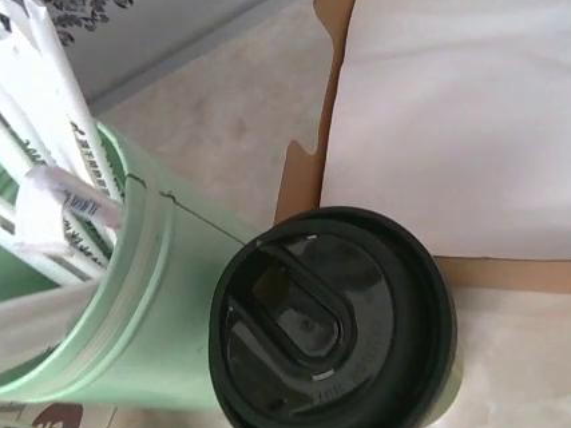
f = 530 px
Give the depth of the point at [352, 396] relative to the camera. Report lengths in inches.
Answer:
Its depth is about 5.9 inches.
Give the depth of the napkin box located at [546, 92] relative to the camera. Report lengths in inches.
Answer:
Its depth is about 10.5 inches.
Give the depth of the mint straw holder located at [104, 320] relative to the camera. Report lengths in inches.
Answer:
Its depth is about 6.6 inches.
